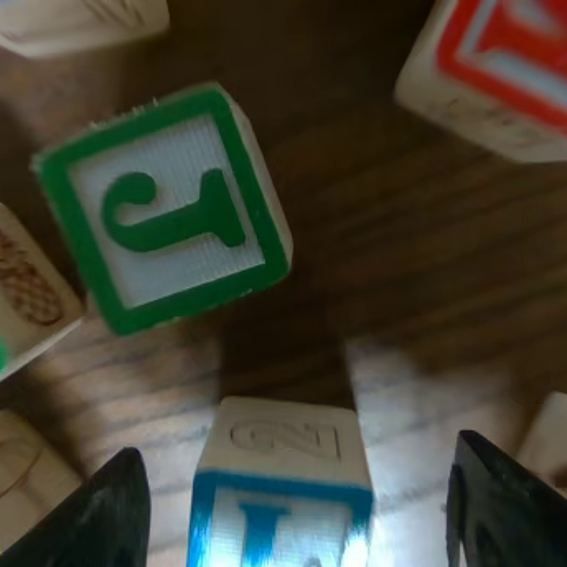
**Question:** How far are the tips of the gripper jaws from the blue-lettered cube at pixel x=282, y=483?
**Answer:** 0.9 cm

